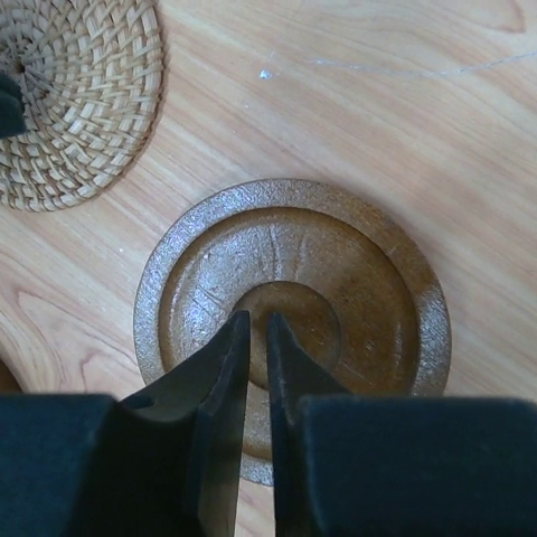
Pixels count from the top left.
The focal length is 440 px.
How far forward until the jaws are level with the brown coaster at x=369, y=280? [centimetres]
0.7 centimetres.
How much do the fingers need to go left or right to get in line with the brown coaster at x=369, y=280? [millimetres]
Right: 37 millimetres.
